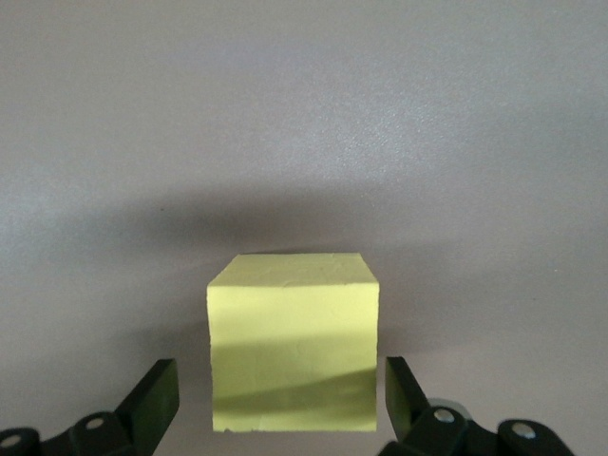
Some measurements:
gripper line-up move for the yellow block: Right by 0.6 cm, up by 3.1 cm
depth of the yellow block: 13.4 cm
